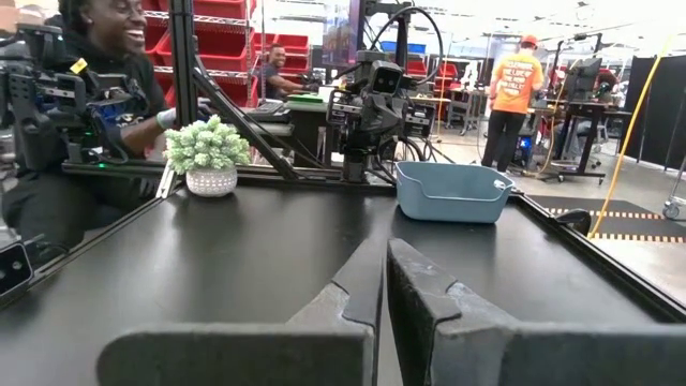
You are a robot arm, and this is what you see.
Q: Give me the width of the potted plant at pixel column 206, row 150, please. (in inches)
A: Roughly 5 in.
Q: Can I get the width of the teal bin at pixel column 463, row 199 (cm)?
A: Roughly 20 cm.
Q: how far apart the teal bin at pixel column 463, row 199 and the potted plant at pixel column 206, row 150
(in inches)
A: Roughly 19 in.
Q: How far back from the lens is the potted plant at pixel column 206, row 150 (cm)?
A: Roughly 63 cm.
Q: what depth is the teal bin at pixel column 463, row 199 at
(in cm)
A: Roughly 63 cm.
